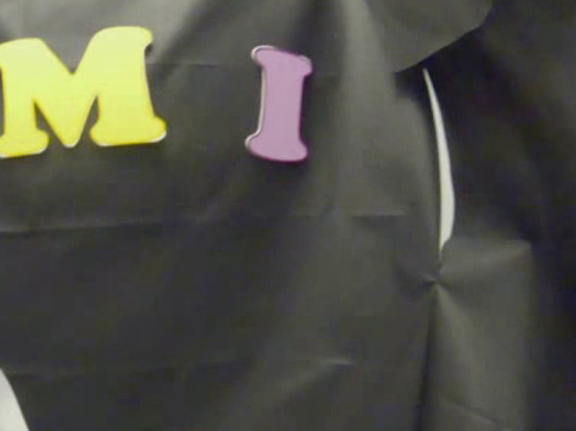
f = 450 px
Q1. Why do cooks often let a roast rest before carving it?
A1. Resting helps the meat hold on to its juices when it is cut.

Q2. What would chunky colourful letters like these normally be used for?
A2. Learning the alphabet and spelling words

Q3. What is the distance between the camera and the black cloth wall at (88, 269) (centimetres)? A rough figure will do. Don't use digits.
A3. ninety-four centimetres

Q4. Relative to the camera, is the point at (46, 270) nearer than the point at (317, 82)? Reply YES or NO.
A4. YES

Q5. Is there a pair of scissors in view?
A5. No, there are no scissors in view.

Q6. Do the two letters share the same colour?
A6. No, one is yellow and the other is purple.

